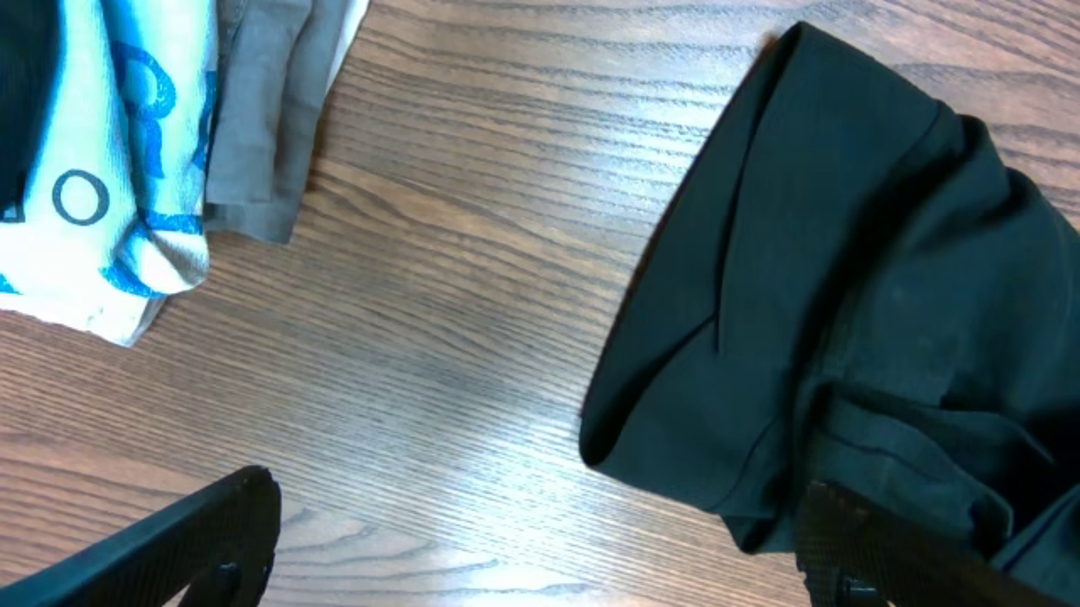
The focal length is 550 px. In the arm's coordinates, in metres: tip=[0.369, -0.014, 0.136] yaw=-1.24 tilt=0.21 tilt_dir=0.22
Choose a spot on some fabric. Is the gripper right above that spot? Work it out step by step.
Fabric: at (841, 348)
Spot straight below the gripper: (532, 300)
Offset right in the picture ≈ 0.133 m
Offset up in the picture ≈ -0.018 m
Picture right, in the arm's axes = (cos(yaw), sin(yaw)) = (cos(-1.24), sin(-1.24)) = (0.325, -0.946)
Picture up, in the arm's axes = (-sin(yaw), cos(yaw)) = (0.946, 0.325)
Move = offset right * picture right + offset up * picture up = 0.133 * (0.325, -0.946) + (-0.018) * (0.946, 0.325) = (0.026, -0.132) m
Goal = tip + move = (0.369, -0.014) + (0.026, -0.132) = (0.395, -0.146) m
Distance to move = sqrt(0.026^2 + (-0.132)^2) = 0.135 m
Lined up (within 0.02 m)? 0.135 >= 0.02, so no
